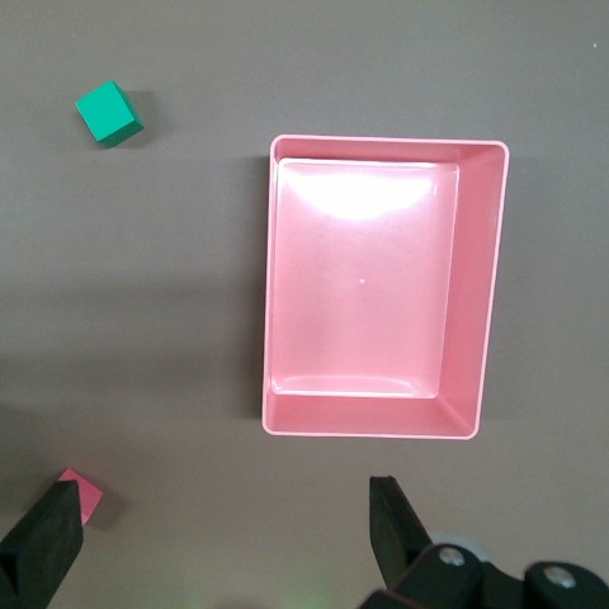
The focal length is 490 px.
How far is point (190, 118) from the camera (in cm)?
58.0
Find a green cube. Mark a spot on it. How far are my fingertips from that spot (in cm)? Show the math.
Where the fingertips would meet: pixel (225, 485), depth ≈ 16.4 cm
Green cube: pixel (107, 111), depth ≈ 53.8 cm
Forward = object depth - fingertip depth = 53.8 - 16.4 = 37.4 cm
Right of the fingertips ≈ -15.5 cm
Down from the fingertips ≈ -27.5 cm
Total distance = sqrt(forward^2 + right^2 + down^2) = sqrt(37.4^2 + (-15.5)^2 + (-27.5)^2) = 48.9 cm
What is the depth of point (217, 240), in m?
0.607
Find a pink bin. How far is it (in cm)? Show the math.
Pixel: (386, 225)
Edge pixels: (268, 284), (492, 291)
Size in the image = sqrt((492 - 268)^2 + (291 - 284)^2) = 224 px
True size ≈ 25.1 cm
Distance from the camera = focal length * true size / size in the image = 490 * 25.1 / 224 = 54.9 cm
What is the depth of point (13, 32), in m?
0.565
